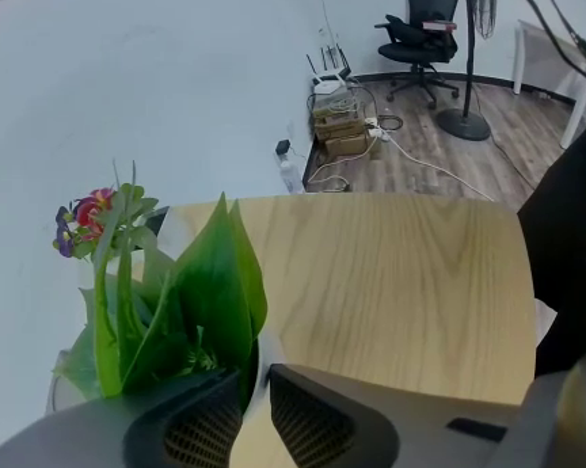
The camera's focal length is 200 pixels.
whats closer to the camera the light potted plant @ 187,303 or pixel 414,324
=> Looks like the light potted plant @ 187,303.
